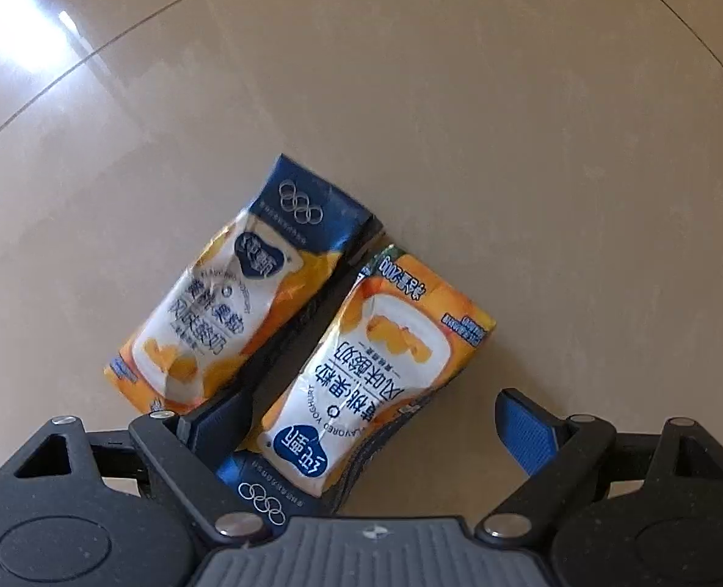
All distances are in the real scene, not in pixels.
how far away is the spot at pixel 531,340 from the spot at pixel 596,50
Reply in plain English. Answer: Taking depth into account, the spot at pixel 596,50 and the spot at pixel 531,340 are 176 millimetres apart.
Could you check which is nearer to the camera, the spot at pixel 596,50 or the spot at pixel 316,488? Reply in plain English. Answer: Checking the spot at pixel 596,50 against the spot at pixel 316,488, the one with less depth is the spot at pixel 316,488.
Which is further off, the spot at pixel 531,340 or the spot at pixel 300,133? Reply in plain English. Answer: Between the spot at pixel 531,340 and the spot at pixel 300,133, the one lying at greater depth is the spot at pixel 300,133.
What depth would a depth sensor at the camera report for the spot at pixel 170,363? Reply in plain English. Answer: By my estimate, the spot at pixel 170,363 is 142 millimetres from the camera.
